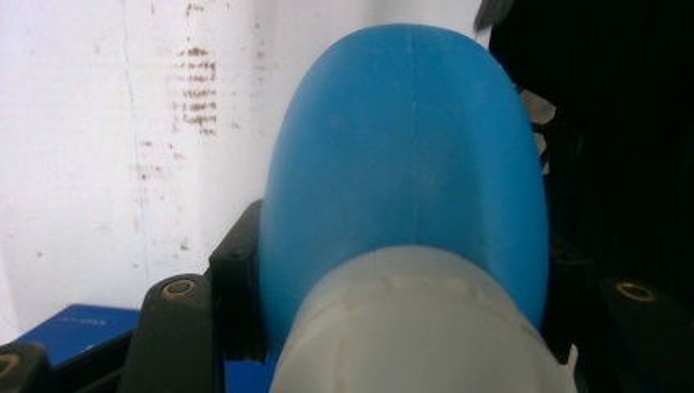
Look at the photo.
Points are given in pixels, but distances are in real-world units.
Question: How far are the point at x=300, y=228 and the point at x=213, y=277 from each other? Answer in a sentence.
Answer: The vector from the point at x=300, y=228 to the point at x=213, y=277 has a length of 2 cm.

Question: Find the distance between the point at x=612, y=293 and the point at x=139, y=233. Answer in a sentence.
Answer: The distance from the point at x=612, y=293 to the point at x=139, y=233 is 48 cm.

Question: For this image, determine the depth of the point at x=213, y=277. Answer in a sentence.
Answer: The point at x=213, y=277 has a depth from the camera of 8 cm.

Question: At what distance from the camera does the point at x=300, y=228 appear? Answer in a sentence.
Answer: In this image, the depth of the point at x=300, y=228 is roughly 7 cm.

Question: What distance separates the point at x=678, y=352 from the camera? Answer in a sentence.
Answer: Seen from the camera, the point at x=678, y=352 lies at a depth of 6 cm.

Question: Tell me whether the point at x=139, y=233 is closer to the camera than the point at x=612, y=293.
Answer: no

